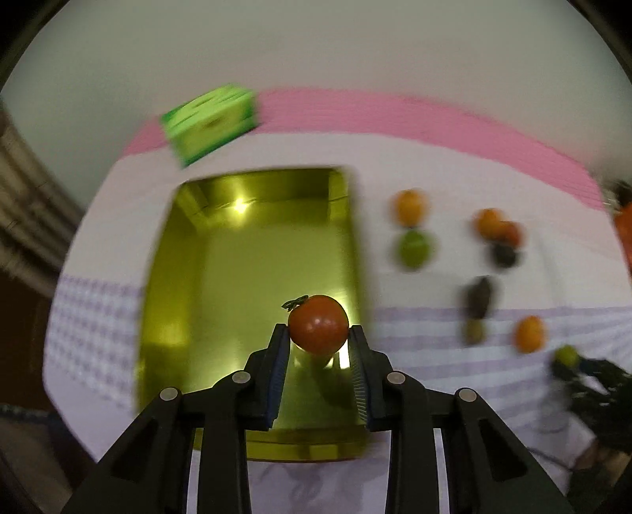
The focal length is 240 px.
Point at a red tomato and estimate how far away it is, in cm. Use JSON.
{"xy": [316, 320], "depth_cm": 11.3}
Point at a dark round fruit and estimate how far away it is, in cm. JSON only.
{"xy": [503, 256], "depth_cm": 19.8}
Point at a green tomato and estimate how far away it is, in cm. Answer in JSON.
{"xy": [415, 245], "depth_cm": 19.6}
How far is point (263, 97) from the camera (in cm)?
36.1
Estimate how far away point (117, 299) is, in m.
0.207
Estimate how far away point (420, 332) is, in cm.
19.2
